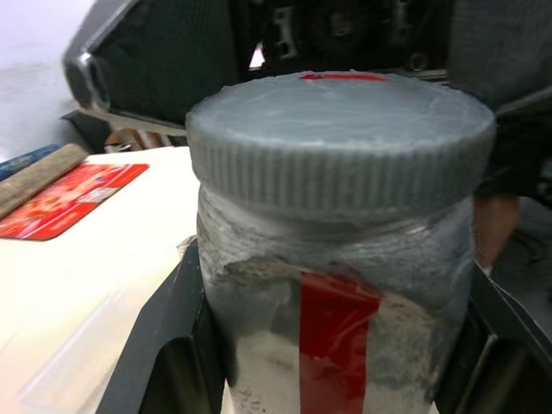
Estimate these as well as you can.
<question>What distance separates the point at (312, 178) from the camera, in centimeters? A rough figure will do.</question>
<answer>Around 5 centimeters.</answer>
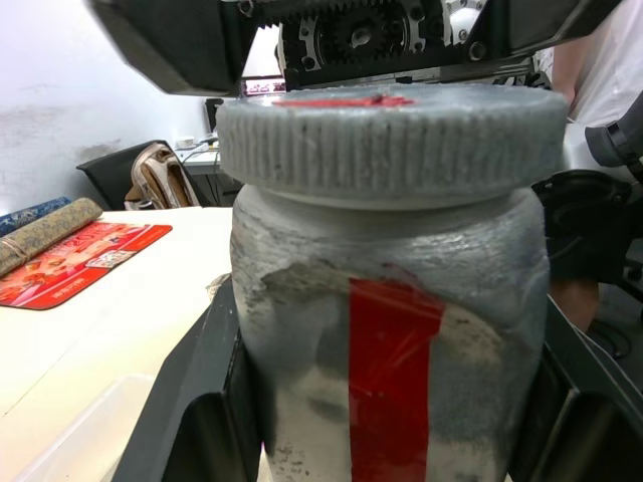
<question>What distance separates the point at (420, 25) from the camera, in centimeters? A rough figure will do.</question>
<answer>Around 11 centimeters.</answer>
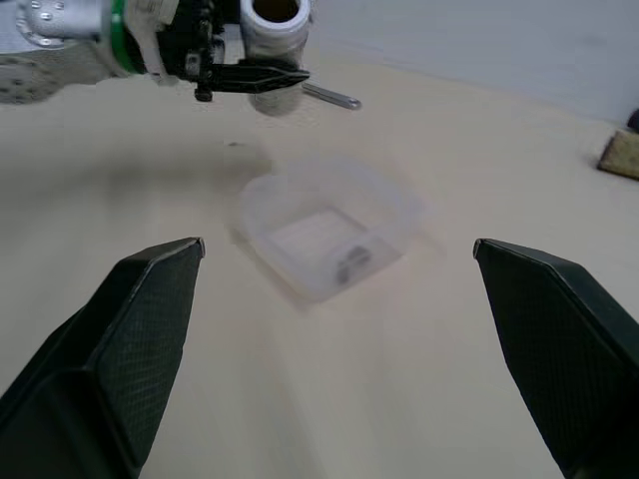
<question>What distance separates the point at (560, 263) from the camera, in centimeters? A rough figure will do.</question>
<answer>Around 7 centimeters.</answer>
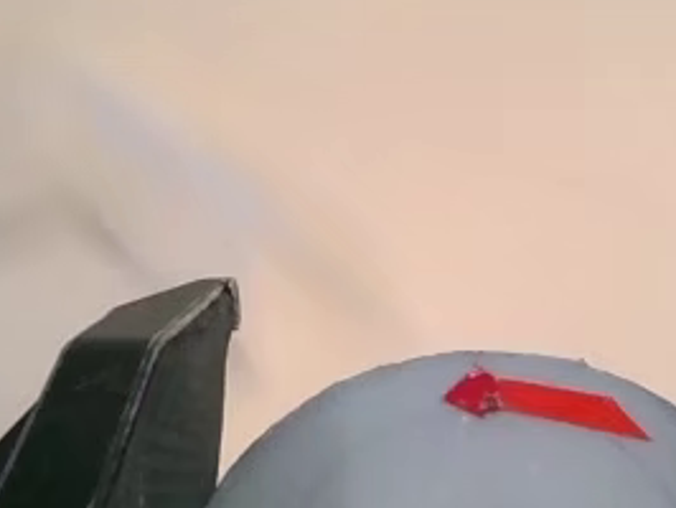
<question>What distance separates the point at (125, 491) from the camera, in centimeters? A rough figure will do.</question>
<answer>Around 7 centimeters.</answer>
